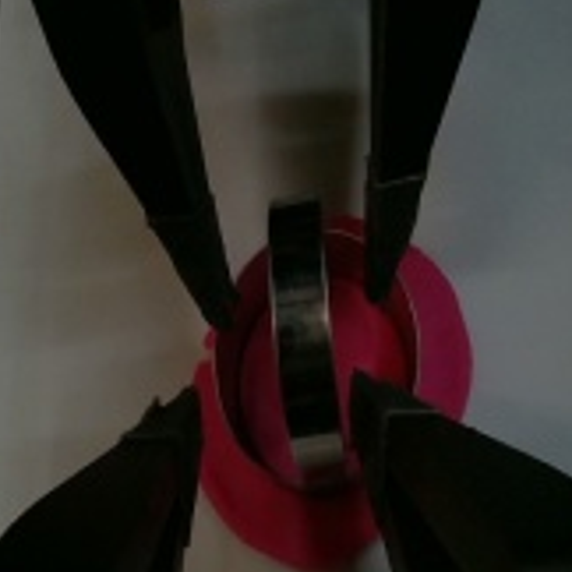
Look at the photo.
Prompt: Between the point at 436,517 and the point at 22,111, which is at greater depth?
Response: the point at 22,111

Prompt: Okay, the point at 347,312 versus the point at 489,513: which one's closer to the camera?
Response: the point at 489,513

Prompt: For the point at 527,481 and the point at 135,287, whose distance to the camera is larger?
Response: the point at 135,287

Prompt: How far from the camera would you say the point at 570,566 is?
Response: 7.2 cm

